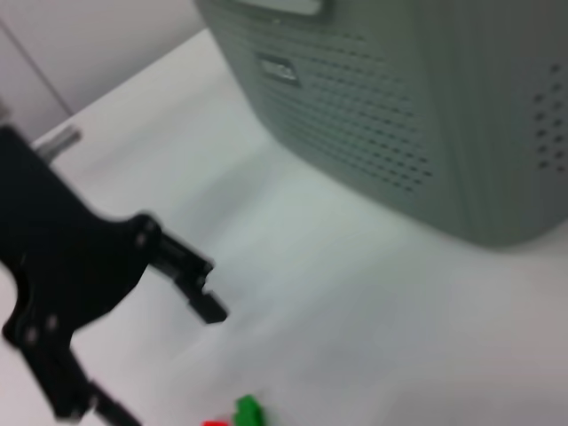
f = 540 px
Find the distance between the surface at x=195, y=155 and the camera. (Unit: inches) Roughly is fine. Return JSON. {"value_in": 22}
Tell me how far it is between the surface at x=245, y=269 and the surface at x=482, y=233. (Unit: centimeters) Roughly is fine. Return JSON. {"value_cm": 17}
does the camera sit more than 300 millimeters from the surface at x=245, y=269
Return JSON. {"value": true}
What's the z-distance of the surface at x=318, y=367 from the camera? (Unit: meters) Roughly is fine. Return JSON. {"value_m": 0.31}
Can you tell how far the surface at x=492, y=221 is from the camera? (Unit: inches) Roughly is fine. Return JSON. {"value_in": 12}
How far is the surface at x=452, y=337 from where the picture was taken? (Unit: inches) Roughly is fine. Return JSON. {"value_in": 12}
